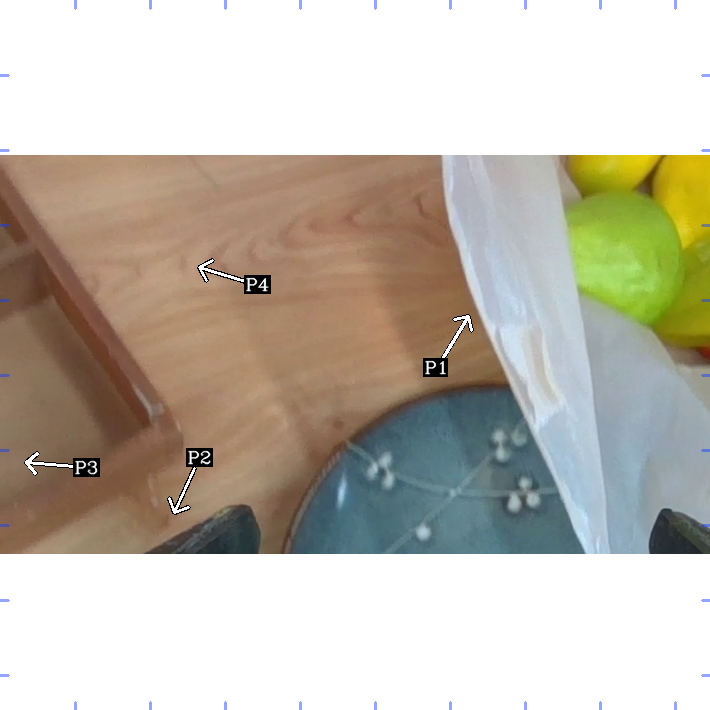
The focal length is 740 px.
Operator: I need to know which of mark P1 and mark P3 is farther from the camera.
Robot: Mark P1.
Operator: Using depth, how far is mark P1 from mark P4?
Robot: Roughly 13.5 cm.
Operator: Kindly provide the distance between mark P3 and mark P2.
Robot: Roughly 6.0 cm.
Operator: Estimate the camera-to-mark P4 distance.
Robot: Roughly 36.4 cm.
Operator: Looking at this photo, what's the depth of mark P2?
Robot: Roughly 32.1 cm.
